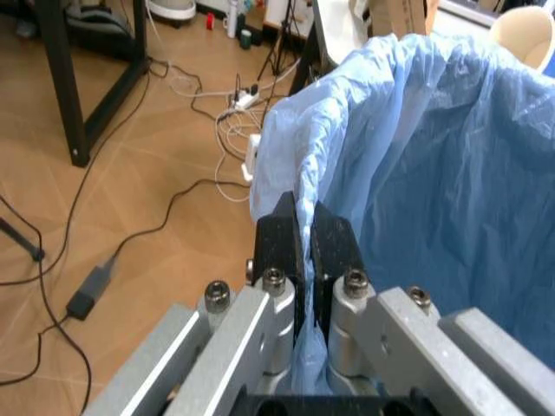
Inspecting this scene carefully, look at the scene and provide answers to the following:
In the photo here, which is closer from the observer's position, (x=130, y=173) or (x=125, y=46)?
(x=130, y=173)

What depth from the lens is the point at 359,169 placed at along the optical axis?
0.173 m

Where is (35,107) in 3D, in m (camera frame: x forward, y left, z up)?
(1.286, 1.114, 0.357)

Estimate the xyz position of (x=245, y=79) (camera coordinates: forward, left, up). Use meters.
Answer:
(1.947, 0.210, 0.681)

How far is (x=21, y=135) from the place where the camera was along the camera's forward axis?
1.168 metres

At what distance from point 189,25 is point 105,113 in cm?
123.5

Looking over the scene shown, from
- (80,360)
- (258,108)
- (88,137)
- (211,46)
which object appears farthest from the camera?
(211,46)

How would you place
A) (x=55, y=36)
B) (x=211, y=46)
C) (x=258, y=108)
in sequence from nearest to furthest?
(x=55, y=36) → (x=258, y=108) → (x=211, y=46)

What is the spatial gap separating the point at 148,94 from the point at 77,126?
1.871ft

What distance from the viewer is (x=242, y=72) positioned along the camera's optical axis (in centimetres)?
200.5

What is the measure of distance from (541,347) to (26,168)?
147.4cm

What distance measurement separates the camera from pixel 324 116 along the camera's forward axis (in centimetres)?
11.6

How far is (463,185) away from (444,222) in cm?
2.4

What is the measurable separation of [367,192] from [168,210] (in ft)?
3.534

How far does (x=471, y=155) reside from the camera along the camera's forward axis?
0.175 meters

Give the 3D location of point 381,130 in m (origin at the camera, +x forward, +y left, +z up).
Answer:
(0.159, -0.060, 0.034)

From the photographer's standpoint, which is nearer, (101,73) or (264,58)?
(101,73)

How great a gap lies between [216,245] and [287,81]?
131.2 centimetres

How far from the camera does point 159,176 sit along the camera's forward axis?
1.231 m

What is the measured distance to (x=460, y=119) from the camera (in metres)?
0.169

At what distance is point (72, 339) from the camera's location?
79.5 centimetres

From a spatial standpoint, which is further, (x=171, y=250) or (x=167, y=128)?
(x=167, y=128)

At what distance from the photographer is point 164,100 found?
156.2 centimetres
